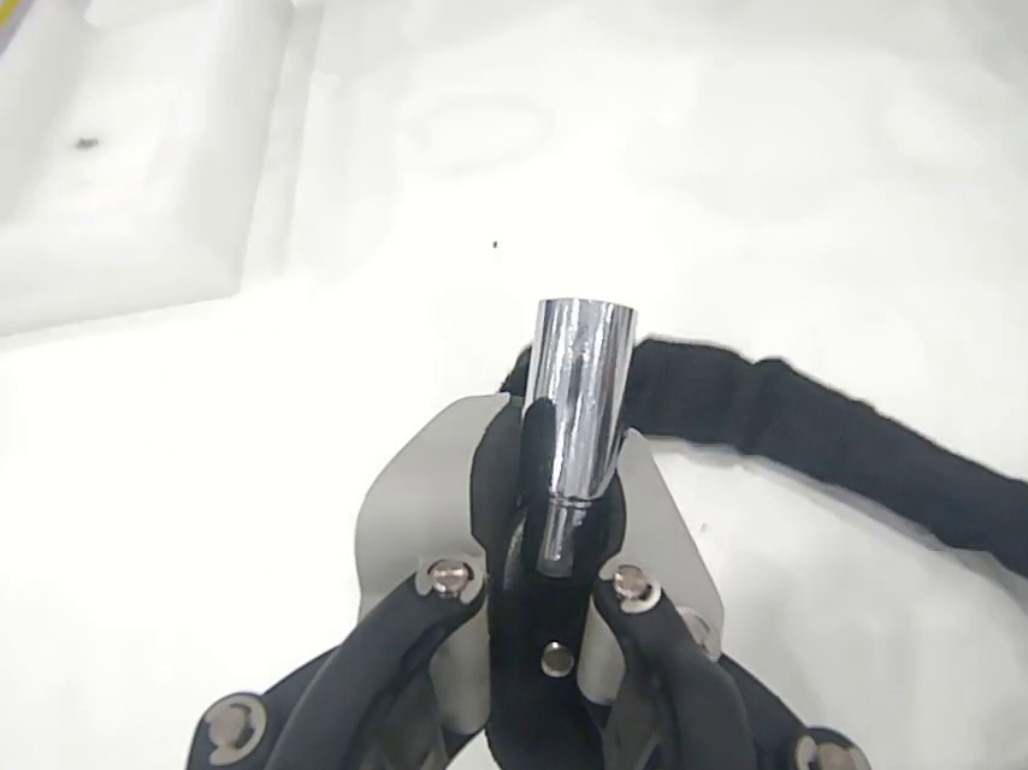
longest side of the cylinder (cm)	5
width of the cylinder in scene (cm)	2
